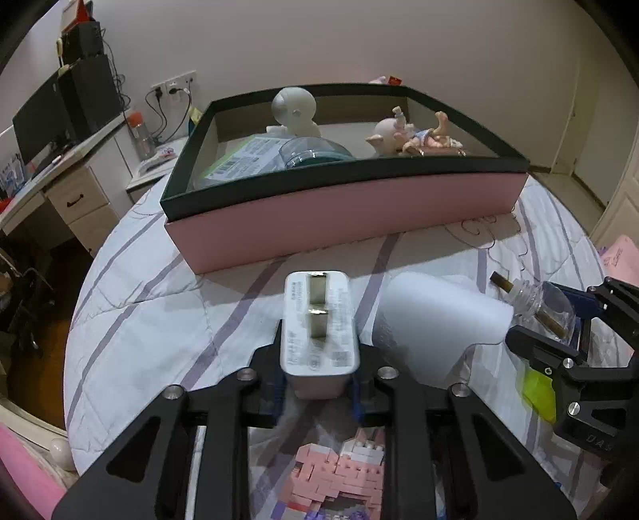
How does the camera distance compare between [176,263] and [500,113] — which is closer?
[176,263]

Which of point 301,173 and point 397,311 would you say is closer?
point 397,311

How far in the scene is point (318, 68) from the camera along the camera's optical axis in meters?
0.944

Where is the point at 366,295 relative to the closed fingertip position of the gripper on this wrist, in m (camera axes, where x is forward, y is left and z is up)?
(0.003, -0.030, 0.017)

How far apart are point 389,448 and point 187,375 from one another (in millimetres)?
102

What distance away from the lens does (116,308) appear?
0.129 m

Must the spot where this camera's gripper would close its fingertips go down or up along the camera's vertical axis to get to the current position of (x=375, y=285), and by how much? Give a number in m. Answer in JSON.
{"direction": "up", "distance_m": 0.022}

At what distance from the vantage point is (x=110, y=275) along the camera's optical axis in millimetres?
147

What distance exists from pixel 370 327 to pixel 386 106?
0.316 meters

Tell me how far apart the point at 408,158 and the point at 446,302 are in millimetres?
83

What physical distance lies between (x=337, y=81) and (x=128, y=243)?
1283 mm

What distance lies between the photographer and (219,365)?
4.33 inches

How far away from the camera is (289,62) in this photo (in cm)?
89.2

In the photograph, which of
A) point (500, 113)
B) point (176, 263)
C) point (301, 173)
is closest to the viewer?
point (301, 173)

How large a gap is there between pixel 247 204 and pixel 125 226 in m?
0.163

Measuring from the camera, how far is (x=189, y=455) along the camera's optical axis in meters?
0.052

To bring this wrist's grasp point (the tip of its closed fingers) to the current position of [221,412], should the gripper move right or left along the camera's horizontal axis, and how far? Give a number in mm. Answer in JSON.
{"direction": "left", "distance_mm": 26}

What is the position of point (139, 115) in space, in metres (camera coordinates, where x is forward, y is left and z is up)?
(0.788, 0.825, 0.701)

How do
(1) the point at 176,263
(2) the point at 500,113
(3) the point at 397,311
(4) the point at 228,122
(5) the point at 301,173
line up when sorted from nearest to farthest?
1. (3) the point at 397,311
2. (5) the point at 301,173
3. (1) the point at 176,263
4. (4) the point at 228,122
5. (2) the point at 500,113

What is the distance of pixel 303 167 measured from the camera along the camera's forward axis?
0.114 meters

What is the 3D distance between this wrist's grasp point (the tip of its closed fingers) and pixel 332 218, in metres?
0.062

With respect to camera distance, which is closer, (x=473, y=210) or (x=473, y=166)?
(x=473, y=166)

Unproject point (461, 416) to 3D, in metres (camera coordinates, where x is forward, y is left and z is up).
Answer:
(0.052, -0.044, -0.045)

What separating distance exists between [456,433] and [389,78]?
1495 mm

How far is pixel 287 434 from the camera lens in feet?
0.292

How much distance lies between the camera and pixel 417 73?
1.012 meters

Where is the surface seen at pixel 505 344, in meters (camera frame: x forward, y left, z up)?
(0.106, -0.113, -0.048)
